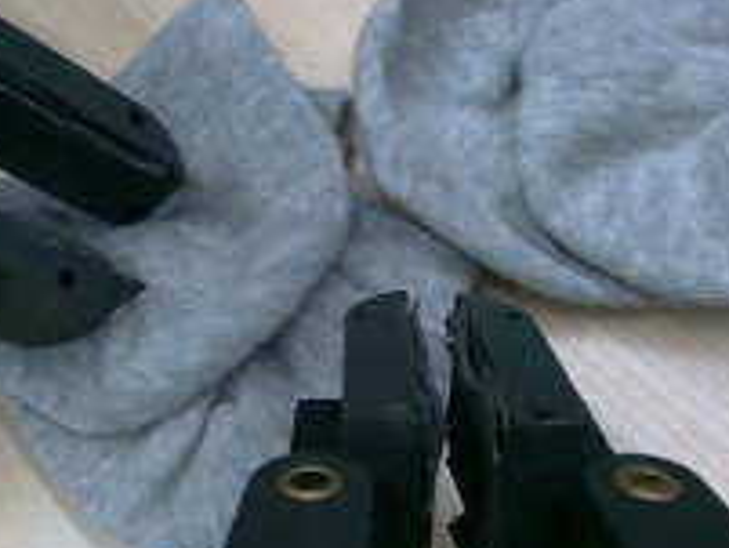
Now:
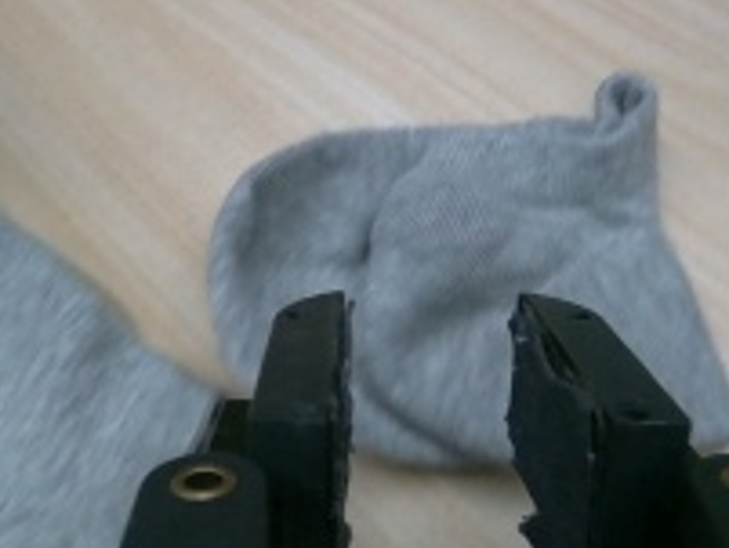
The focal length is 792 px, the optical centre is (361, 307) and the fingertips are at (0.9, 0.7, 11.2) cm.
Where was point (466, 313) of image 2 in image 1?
[623, 151]
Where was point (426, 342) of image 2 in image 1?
[580, 179]
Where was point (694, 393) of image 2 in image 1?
out of view
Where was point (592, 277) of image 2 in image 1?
out of view
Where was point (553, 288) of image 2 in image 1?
[721, 128]
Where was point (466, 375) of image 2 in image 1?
[628, 210]
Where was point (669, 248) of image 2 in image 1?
out of view
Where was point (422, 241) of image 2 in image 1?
[581, 66]
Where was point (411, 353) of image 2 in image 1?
[567, 186]
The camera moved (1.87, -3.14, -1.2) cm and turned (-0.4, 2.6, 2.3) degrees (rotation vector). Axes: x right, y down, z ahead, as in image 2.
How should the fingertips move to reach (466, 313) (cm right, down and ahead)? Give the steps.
Match in image 1: (623, 151)
Lens distortion: small
Corrected for the turn = (623, 151) rotated by (0.4, -2.6, -2.3) degrees = (578, 138)
Shift in y = 138 - 313 = -175 px
Pixels from centre = 138 - 307 = -169 px
Depth = (focal length × move down - pixels from centre × move ahead) / shift = (792 × (-3.14) - (-169) × (-1.2)) / (-175) = (-2486.88 - 202.8) / (-175) = -2689.68 / (-175) = 15.4 cm
Right of the camera = (x - centre x) × depth / focal length = (466 - 361) × 15.4 / 792 = 2.0 cm
Down from the camera = (y - centre y) × depth / focal length = (313 - 307) × 15.4 / 792 = 0.1 cm
Offset = (right, down, depth) - fingertips = (2.0, 0.1, 15.4) - (0.9, 0.7, 11.2) = (1.1, -0.6, 4.2) cm
Between the fingers? no
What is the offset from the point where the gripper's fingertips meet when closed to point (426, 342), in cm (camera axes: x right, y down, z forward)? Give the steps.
Match in image 1: (580, 179)
Lens distortion: small
Corrected for the turn = (580, 179) rotated by (0.4, -2.6, -2.3) degrees = (537, 167)
Shift in y = 167 - 342 = -175 px
Pixels from centre = 167 - 307 = -140 px
Depth = (focal length × move down - pixels from centre × move ahead) / shift = (792 × (-3.14) - (-140) × (-1.2)) / (-175) = (-2486.88 - 168) / (-175) = -2654.88 / (-175) = 15.2 cm
Right of the camera = (x - centre x) × depth / focal length = (426 - 361) × 15.2 / 792 = 1.2 cm
Down from the camera = (y - centre y) × depth / focal length = (342 - 307) × 15.2 / 792 = 0.7 cm
Offset = (right, down, depth) - fingertips = (1.2, 0.7, 15.2) - (0.9, 0.7, 11.2) = (0.3, 0.0, 4.0) cm
Between the fingers? no
